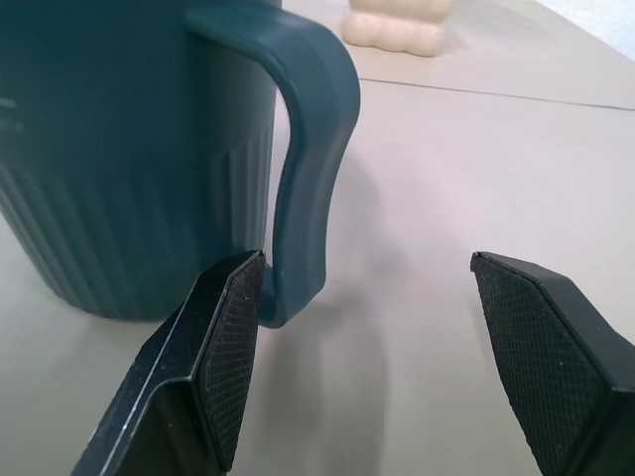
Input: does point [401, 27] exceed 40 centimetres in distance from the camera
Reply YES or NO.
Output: NO.
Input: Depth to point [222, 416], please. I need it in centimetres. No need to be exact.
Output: Approximately 6 centimetres.
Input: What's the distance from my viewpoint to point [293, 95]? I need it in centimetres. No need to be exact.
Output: Approximately 6 centimetres.
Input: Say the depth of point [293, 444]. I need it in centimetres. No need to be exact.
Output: Approximately 10 centimetres.
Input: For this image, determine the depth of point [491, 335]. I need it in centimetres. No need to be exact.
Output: Approximately 9 centimetres.
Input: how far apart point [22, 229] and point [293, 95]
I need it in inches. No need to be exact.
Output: Approximately 3 inches.
